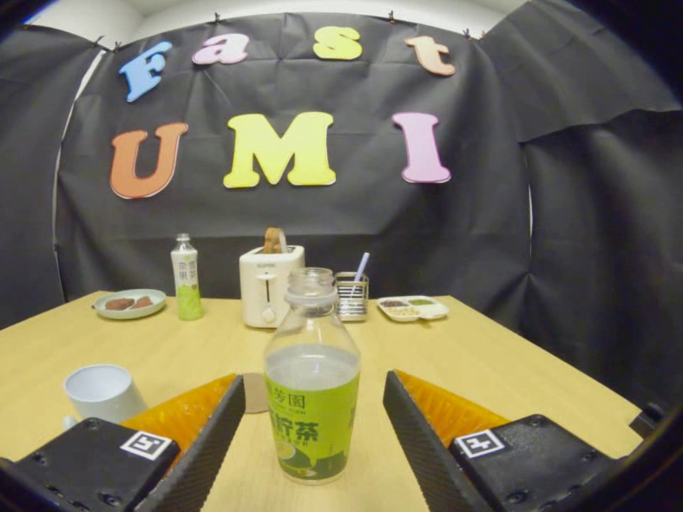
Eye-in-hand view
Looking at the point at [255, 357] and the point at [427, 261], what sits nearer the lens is the point at [255, 357].
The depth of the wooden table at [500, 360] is 37.3 cm.
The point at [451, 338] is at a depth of 47.8 cm.
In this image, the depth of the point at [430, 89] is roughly 79.9 cm.
